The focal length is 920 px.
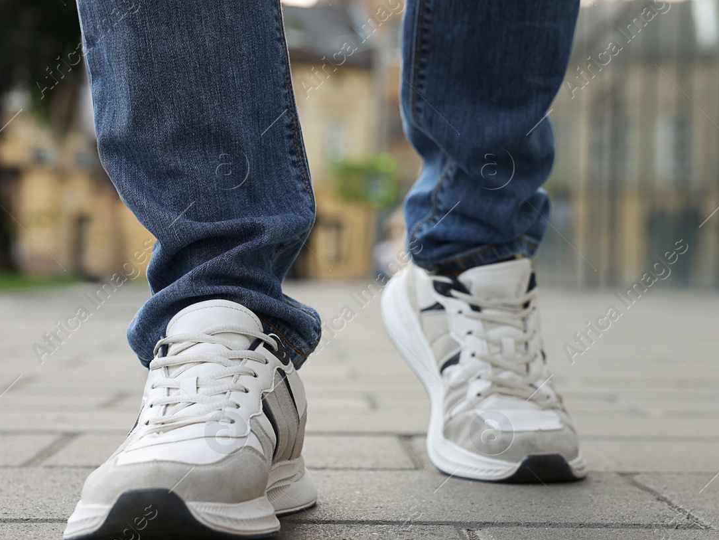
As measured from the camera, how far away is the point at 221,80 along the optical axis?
110 centimetres

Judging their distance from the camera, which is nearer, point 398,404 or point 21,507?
point 21,507

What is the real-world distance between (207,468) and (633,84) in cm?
1249

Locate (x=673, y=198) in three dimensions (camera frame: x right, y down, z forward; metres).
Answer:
(3.84, -0.86, 11.25)

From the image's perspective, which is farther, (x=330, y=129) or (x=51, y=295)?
(x=330, y=129)

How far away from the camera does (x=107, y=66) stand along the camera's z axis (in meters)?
1.11

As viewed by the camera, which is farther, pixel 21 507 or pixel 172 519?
pixel 21 507

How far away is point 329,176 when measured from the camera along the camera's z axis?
1118 inches

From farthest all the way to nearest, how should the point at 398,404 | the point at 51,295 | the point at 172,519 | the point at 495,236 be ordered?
1. the point at 51,295
2. the point at 398,404
3. the point at 495,236
4. the point at 172,519

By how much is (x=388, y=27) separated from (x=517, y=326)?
28470 mm

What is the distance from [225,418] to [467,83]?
27.0 inches

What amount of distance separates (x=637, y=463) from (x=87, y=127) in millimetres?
17762

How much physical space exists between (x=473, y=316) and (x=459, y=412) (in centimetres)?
15

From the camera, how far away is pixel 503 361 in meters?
1.36

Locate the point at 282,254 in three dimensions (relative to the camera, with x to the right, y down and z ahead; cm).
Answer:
(-10, -2, 118)

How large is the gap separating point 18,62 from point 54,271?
562 inches

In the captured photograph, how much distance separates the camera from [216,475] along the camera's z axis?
3.08 feet

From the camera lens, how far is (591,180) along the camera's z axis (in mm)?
13818

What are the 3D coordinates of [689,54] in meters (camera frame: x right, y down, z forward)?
(3.88, -2.53, 10.87)

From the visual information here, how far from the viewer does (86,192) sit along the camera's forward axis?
97.7 feet

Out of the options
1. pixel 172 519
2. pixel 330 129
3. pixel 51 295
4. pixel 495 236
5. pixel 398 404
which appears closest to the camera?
pixel 172 519

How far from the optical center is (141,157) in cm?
110

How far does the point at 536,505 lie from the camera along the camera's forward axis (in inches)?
45.0
